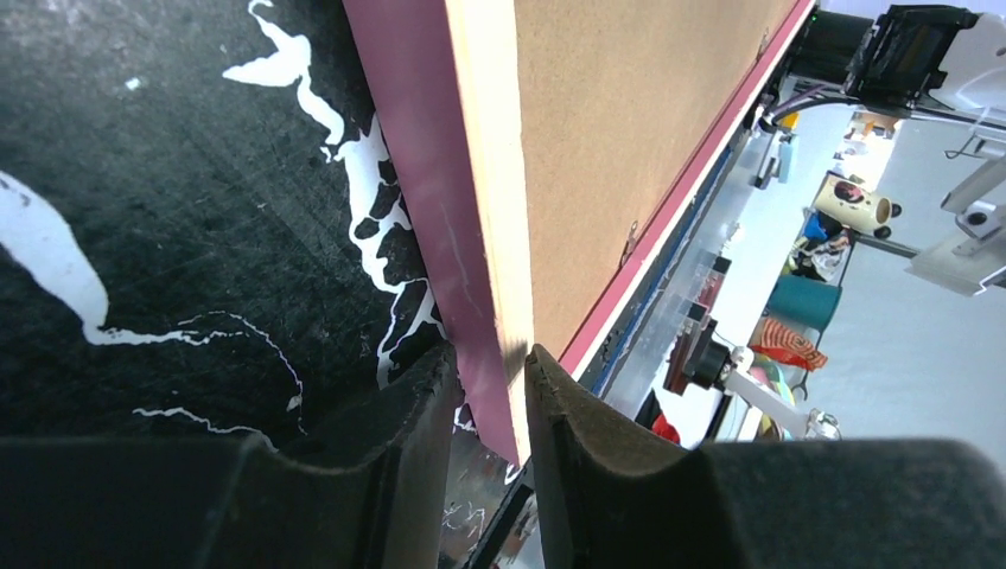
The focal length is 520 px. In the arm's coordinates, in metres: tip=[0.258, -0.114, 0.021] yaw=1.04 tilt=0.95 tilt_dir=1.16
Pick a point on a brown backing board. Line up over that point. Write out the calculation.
Brown backing board: at (634, 65)
Going straight down, the gripper lands at: (485, 350)
Offset right in the picture ≈ 0.088 m
Offset up in the picture ≈ 0.053 m
Picture right, in the arm's axes = (cos(yaw), sin(yaw)) = (cos(1.04), sin(1.04)) = (0.506, 0.862)
Picture up, in the arm's axes = (-sin(yaw), cos(yaw)) = (-0.862, 0.506)
Move = offset right × picture right + offset up × picture up = 0.088 × (0.506, 0.862) + 0.053 × (-0.862, 0.506) = (-0.001, 0.103) m
New position = tip + move = (0.258, -0.114) + (-0.001, 0.103) = (0.257, -0.011) m
Distance to move = √((-0.001)² + 0.103²) = 0.103 m
Lined up to begin with (within 0.02 m)? 0.103 ≥ 0.02, so no
